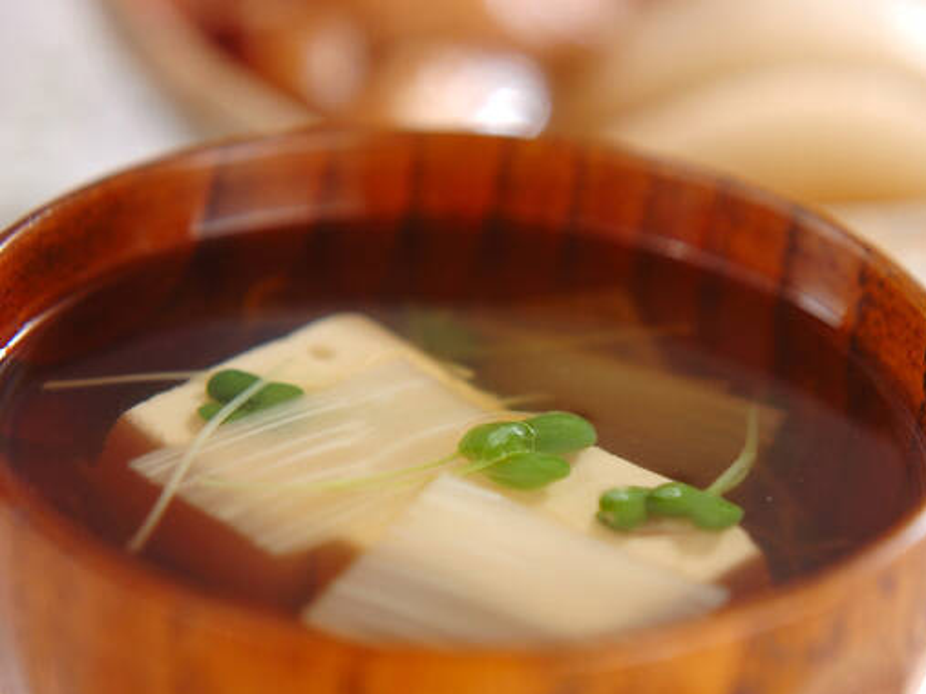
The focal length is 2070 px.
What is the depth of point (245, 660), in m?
0.197
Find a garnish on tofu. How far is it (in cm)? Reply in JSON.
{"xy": [236, 386], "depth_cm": 25.2}
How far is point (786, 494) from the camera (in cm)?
24.9
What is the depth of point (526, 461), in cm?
23.8
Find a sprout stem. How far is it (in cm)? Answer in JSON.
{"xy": [187, 464], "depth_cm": 23.8}
